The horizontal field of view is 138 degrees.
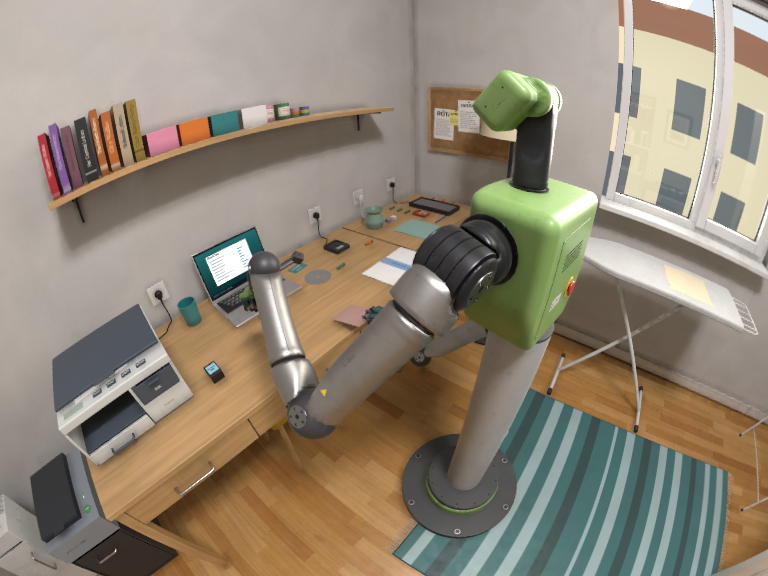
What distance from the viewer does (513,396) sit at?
2.370 feet

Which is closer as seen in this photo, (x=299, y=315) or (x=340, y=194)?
(x=299, y=315)

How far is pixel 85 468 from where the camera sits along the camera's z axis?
2.291ft

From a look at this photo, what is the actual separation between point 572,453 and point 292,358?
1.556 meters

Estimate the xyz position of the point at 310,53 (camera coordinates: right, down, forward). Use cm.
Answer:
(-35.1, -112.1, 120.6)

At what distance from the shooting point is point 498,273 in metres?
0.461

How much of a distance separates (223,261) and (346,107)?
1.028 metres

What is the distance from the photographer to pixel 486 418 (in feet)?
2.628

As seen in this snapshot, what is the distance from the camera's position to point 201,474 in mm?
714

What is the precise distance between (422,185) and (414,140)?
13.38 inches

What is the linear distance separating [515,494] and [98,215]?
203.1 cm

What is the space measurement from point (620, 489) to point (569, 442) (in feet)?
1.347

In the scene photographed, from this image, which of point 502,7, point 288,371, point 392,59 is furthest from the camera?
point 392,59

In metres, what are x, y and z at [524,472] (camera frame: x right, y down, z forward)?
(0.685, 0.899, 1.266)

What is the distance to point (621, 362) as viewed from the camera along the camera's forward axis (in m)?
1.763

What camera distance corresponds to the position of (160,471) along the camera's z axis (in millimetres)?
604

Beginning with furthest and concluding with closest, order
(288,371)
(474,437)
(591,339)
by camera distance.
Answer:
(591,339) > (474,437) > (288,371)

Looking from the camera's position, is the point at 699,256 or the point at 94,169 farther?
the point at 699,256

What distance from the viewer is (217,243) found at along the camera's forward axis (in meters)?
1.193

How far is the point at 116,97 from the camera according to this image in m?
0.670

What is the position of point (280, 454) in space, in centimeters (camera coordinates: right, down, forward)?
(-53.0, 85.2, 141.6)

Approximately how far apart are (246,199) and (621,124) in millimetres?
1948

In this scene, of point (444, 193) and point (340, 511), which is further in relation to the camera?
point (444, 193)
